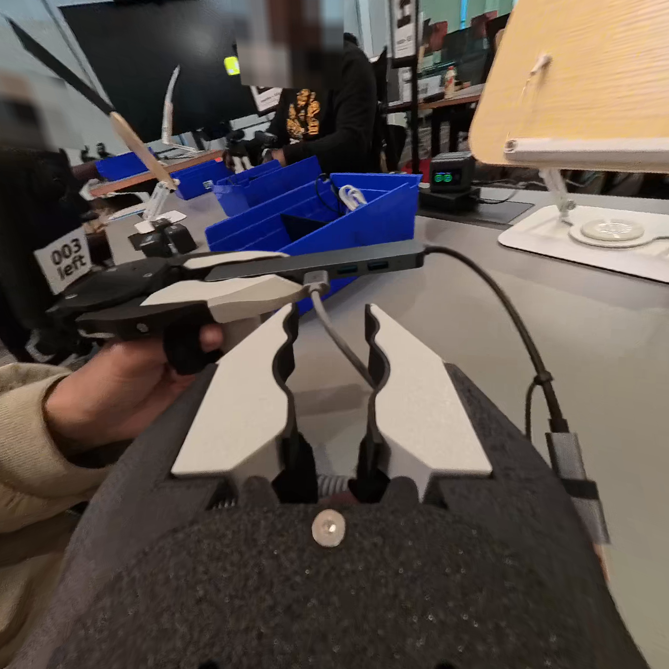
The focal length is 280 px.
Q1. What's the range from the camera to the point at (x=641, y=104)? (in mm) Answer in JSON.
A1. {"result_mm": 257}

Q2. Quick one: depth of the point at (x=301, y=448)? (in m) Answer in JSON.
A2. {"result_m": 0.24}

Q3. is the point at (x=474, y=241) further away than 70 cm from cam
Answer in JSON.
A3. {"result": false}

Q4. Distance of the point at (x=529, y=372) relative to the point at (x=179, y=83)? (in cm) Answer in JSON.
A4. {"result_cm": 400}

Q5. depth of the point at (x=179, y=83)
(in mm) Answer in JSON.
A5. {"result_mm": 2810}

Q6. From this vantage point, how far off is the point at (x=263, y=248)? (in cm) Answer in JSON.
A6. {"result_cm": 52}

